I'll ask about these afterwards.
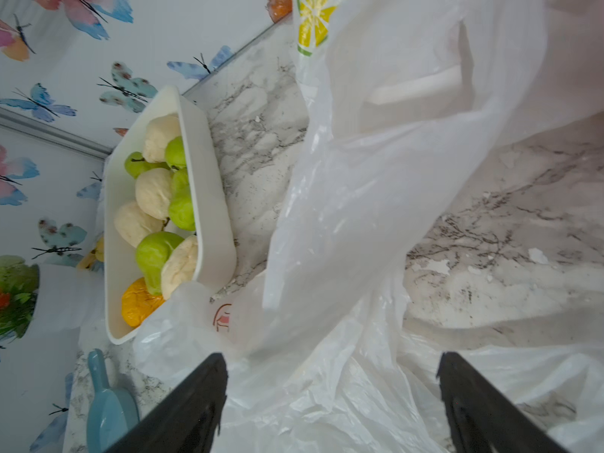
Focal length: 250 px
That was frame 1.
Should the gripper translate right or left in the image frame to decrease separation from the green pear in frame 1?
left
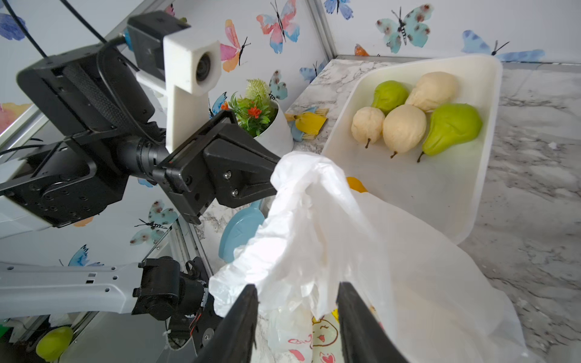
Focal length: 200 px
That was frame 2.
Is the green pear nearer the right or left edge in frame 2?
right
